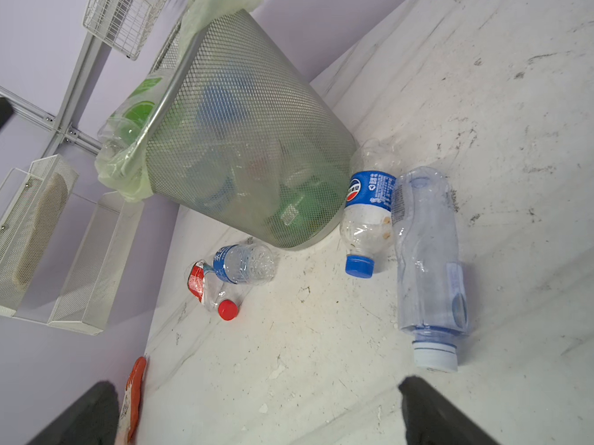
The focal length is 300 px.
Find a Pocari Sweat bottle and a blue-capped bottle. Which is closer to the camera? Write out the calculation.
Pocari Sweat bottle: pixel (430, 287), depth: about 26.0 cm
Blue-capped bottle: pixel (365, 226), depth: about 34.1 cm
Compare the depths: 26.0 < 34.1
Answer: Pocari Sweat bottle
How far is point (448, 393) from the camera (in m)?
0.262
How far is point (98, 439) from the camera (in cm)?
8.5
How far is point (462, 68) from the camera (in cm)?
37.5
